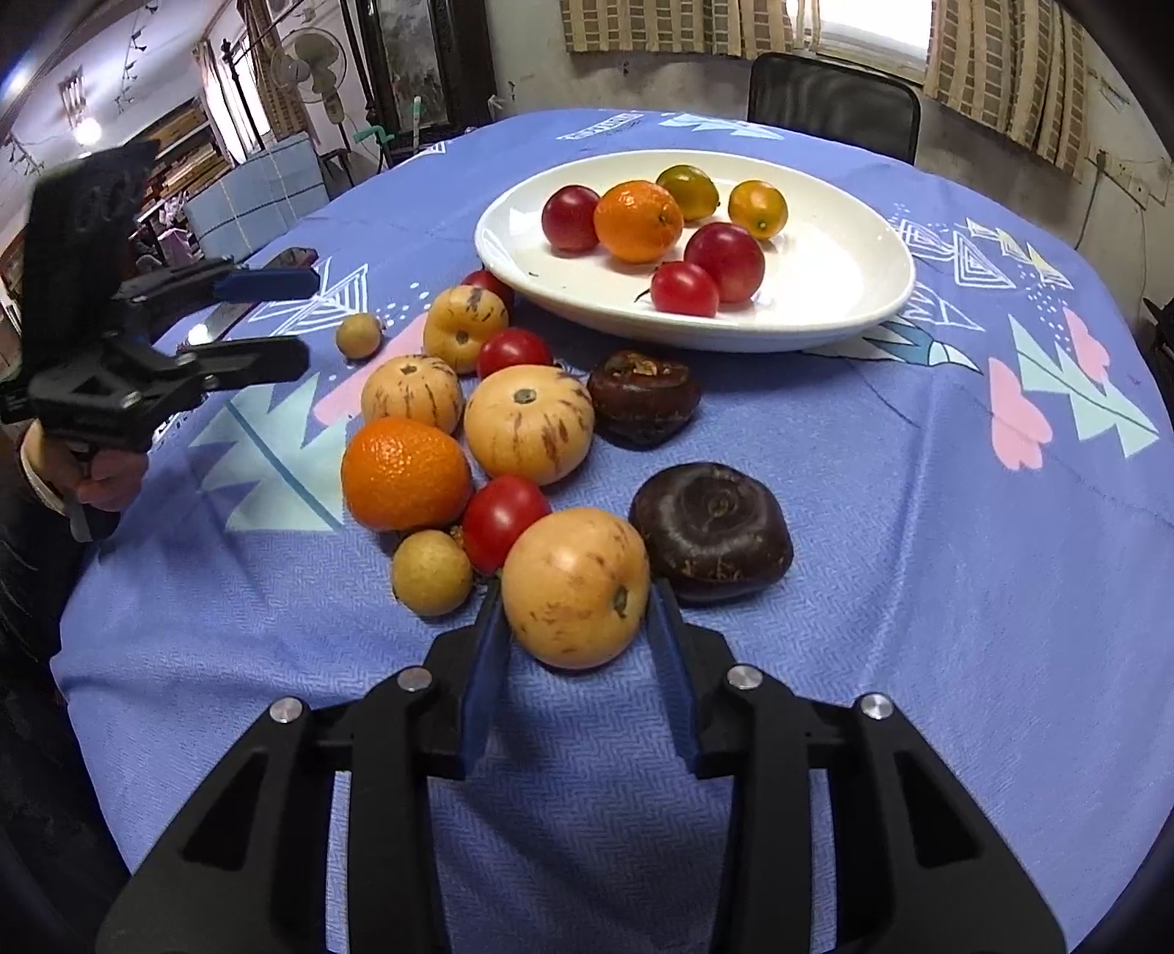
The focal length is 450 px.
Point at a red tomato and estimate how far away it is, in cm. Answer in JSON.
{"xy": [505, 519], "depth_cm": 12.9}
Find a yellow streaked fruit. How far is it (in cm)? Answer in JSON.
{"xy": [577, 588], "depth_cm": 10.2}
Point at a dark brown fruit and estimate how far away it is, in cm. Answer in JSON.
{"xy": [710, 541], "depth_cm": 11.8}
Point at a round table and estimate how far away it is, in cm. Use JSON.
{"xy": [954, 558], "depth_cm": 11.9}
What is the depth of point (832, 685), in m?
0.103
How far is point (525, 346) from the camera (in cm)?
17.4
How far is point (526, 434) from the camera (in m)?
0.139
